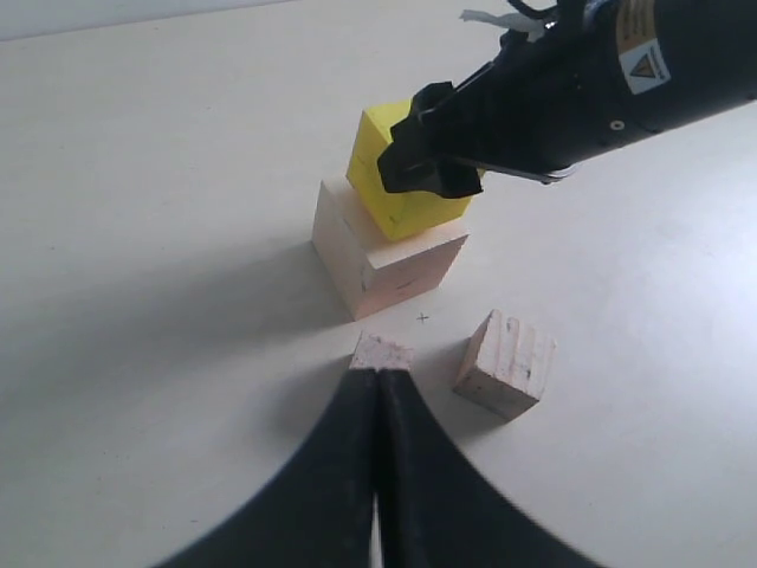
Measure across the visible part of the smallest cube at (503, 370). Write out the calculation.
Real span: about 6.6 cm
Edge pixels: (485, 407), (527, 326)
Apparent span = sqrt((527 - 485)^2 + (407 - 326)^2) = 91 px
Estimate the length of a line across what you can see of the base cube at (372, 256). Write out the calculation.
Real span: about 10.7 cm
Edge pixels: (313, 234), (440, 282)
Apparent span = sqrt((440 - 313)^2 + (282 - 234)^2) = 136 px
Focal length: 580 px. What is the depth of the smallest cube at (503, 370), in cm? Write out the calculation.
Distance = focal length * real span / apparent span = 580 * 6.6 / 91 = 42.1 cm
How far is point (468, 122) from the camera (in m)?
0.277
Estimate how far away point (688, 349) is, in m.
0.488
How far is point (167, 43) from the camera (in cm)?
56.0
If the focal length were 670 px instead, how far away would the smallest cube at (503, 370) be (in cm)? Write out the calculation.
Distance = focal length * real span / apparent span = 670 * 6.6 / 91 = 48.6 cm
